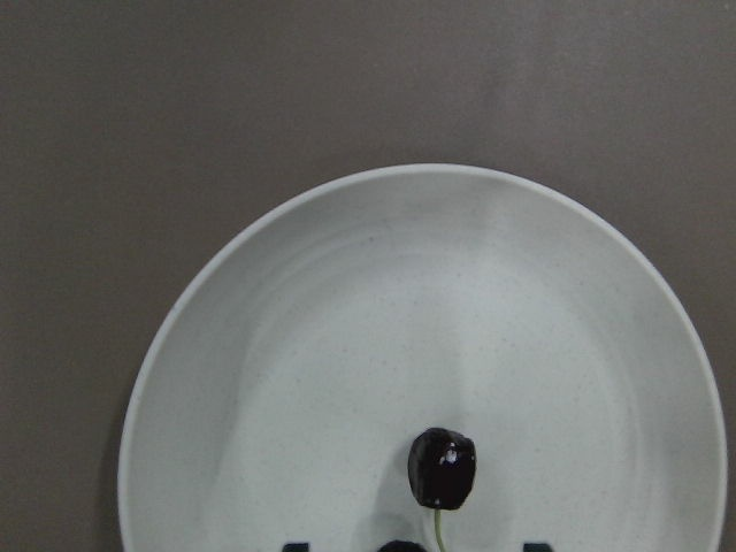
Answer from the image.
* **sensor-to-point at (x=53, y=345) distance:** 18.7 centimetres
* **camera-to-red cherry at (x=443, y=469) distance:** 17.3 centimetres
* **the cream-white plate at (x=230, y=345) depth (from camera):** 18.2 centimetres
